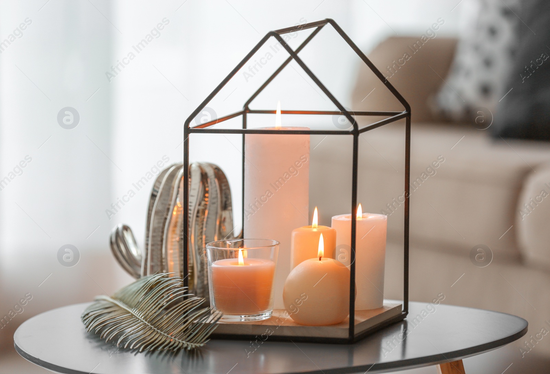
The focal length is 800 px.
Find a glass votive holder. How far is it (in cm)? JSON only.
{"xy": [242, 278], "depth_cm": 78.7}
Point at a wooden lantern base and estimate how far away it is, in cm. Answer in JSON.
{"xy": [304, 331], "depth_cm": 79.4}
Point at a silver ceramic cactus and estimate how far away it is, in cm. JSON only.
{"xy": [172, 229], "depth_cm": 93.0}
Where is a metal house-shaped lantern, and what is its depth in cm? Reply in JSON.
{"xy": [354, 131], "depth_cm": 76.1}
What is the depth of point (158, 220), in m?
0.950
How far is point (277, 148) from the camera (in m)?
0.834
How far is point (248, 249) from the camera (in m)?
0.805
